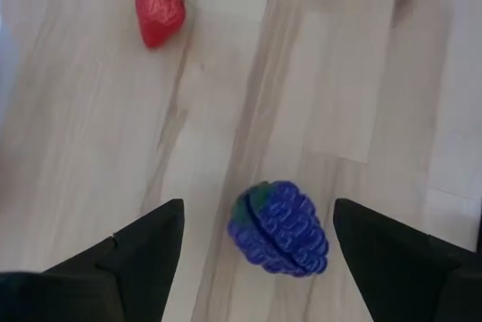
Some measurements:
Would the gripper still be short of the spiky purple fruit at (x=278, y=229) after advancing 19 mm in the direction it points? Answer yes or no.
yes
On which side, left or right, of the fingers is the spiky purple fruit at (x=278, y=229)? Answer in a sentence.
The spiky purple fruit at (x=278, y=229) is positioned to the gripper's right.
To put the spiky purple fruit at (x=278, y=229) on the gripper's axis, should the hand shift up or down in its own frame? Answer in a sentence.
In the end effector's frame, pointing straight at the spiky purple fruit at (x=278, y=229) requires the gripper to move down.
